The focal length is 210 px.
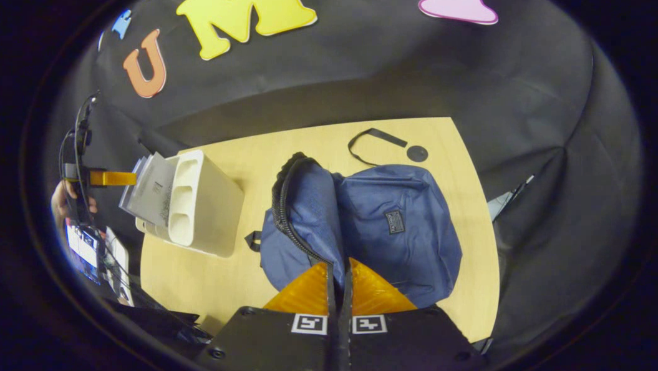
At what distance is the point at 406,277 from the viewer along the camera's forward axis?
1.025 ft

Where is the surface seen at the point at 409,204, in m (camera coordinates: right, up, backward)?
(0.163, -0.043, -0.392)

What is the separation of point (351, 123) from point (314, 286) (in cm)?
58.9

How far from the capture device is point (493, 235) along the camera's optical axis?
1.081 feet

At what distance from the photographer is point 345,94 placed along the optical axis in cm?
51.3

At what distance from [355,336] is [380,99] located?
58.4cm

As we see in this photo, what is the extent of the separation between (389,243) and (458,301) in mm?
207

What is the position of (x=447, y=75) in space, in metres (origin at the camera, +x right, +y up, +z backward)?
(0.296, 0.321, -0.389)

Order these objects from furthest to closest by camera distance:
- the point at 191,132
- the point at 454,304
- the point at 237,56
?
the point at 191,132
the point at 237,56
the point at 454,304

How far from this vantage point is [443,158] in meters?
0.466

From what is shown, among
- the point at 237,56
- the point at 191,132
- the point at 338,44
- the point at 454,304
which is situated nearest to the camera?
the point at 454,304

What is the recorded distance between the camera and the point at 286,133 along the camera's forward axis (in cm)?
66.8

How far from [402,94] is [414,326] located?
575mm

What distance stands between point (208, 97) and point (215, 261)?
582 millimetres

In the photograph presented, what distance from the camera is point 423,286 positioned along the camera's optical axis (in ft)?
0.955

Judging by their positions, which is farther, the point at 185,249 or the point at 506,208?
the point at 506,208

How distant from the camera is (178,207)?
1.254 ft

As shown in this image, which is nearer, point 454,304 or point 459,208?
point 454,304

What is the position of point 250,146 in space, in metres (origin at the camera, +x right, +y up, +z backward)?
(-0.280, 0.159, -0.685)

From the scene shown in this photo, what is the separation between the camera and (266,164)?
0.609 m

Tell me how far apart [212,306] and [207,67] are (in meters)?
0.778

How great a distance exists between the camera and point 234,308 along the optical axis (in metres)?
0.376
